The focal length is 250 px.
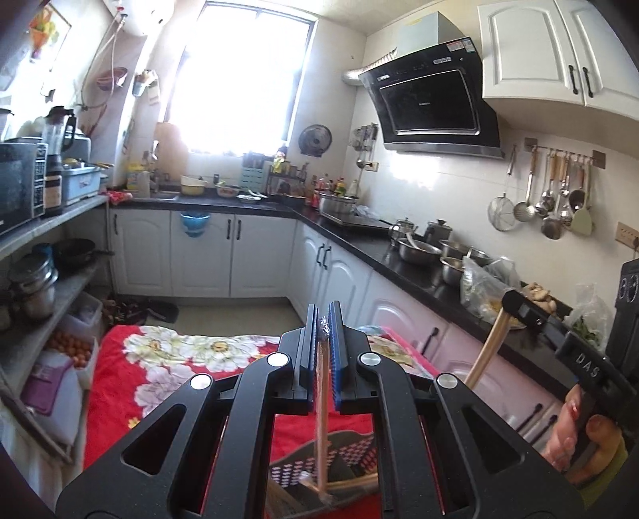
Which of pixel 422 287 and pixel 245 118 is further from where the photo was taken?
pixel 245 118

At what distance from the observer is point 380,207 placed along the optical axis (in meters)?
1.716

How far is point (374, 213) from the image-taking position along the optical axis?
171.4 cm

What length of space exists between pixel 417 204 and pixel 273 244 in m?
0.945

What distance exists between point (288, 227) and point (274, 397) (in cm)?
156.0

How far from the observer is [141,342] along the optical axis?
0.412 m

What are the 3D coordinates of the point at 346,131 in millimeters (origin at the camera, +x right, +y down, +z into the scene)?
(256, -1133, 2059)

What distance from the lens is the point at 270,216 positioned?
5.011 ft

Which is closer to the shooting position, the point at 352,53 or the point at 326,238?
the point at 326,238

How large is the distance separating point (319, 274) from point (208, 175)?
121.9 centimetres

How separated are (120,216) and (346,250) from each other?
4.340ft

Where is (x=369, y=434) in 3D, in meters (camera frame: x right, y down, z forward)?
(0.066, 0.236, 0.255)

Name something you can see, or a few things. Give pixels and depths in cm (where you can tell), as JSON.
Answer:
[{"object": "slotted basket", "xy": [352, 451], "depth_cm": 25.2}, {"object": "red cloth", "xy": [120, 383]}]

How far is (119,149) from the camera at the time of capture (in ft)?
3.910

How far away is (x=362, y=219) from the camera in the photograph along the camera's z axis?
144.0cm

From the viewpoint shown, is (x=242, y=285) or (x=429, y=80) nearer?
(x=429, y=80)

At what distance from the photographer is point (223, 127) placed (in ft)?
5.637

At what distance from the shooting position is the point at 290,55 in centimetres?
171.7
